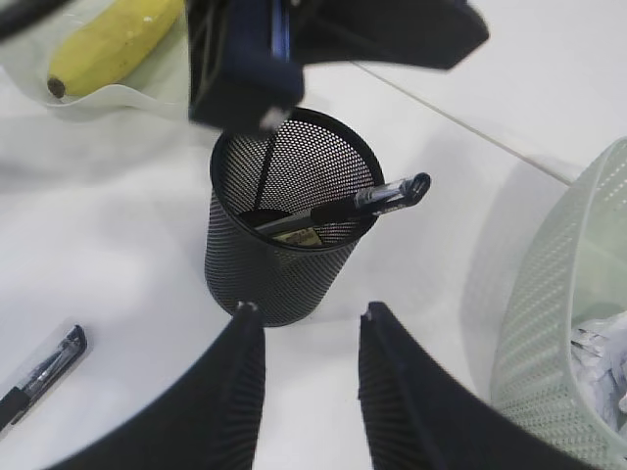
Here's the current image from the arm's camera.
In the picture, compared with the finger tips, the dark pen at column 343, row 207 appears higher.
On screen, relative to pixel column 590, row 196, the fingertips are lower.
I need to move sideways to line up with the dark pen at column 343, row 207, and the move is 0.017 meters right.
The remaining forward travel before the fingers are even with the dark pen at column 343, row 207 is 0.106 meters.
